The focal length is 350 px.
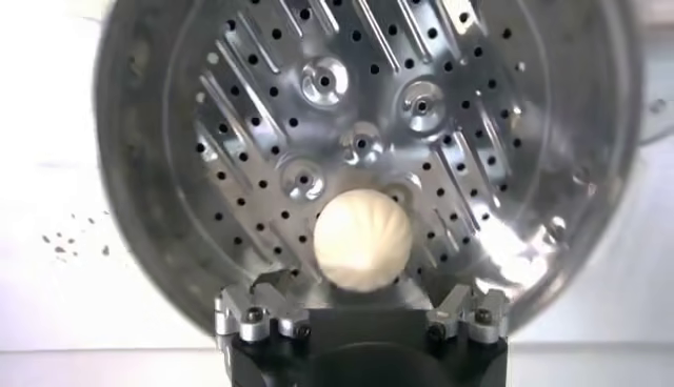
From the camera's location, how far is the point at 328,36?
0.235 metres

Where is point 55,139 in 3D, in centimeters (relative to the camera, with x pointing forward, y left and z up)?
(37.9, 31.3, 6.4)

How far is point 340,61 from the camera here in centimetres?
24.1

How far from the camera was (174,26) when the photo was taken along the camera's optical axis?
21.7 centimetres

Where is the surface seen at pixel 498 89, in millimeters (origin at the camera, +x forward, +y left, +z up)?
(249, -113, 77)

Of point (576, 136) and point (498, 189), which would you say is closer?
point (576, 136)

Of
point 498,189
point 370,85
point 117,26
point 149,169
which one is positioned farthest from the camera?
point 498,189

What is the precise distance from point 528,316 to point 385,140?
0.155m

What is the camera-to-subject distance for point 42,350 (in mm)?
478

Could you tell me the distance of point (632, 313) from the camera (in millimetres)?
513

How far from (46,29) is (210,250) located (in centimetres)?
29.7

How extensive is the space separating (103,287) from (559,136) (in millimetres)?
533

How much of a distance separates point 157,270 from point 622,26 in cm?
28.7

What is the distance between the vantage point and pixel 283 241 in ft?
0.924

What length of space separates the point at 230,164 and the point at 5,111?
0.990 ft

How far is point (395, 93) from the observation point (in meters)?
0.249

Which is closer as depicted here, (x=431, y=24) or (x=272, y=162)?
(x=431, y=24)

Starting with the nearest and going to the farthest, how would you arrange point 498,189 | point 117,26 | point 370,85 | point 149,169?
1. point 117,26
2. point 149,169
3. point 370,85
4. point 498,189

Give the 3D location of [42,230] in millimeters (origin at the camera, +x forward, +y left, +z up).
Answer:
(423, 365, -41)

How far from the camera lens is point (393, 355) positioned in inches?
5.39

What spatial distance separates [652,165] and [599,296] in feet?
0.638

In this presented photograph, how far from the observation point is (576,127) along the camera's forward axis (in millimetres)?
229

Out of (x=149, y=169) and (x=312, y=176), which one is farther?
(x=312, y=176)
